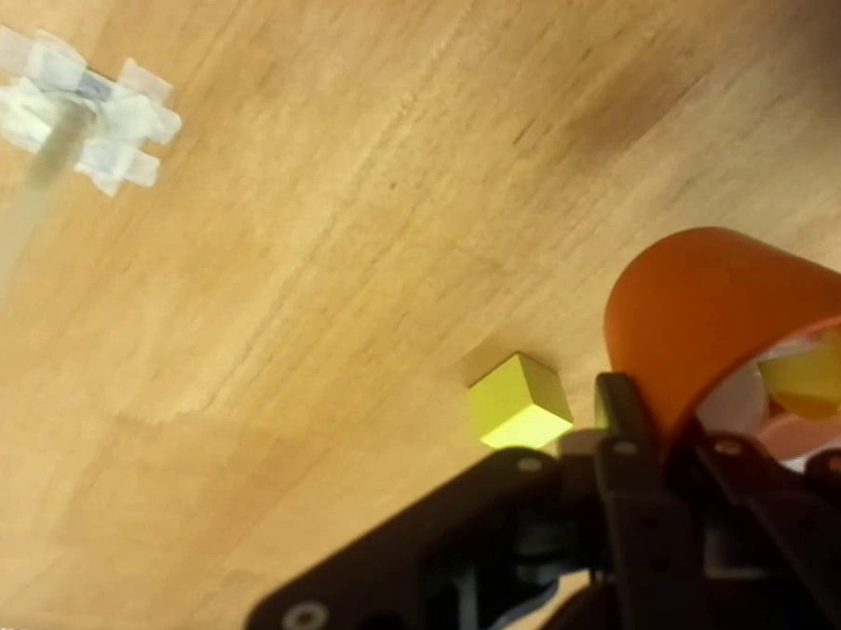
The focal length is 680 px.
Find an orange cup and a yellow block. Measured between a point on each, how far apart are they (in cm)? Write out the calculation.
Orange cup: at (715, 296), depth ≈ 15.5 cm
Yellow block: at (521, 412), depth ≈ 30.0 cm
Gap in the image plane ≈ 5.9 cm
Depth gap = 30.0 − 15.5 = 14.5 cm
Distance = √(gap in the image plane² + depth gap²) = √(5.9² + 14.5²) = 15.7 cm
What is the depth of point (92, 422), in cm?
31.1
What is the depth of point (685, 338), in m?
0.151
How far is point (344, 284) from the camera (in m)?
0.267
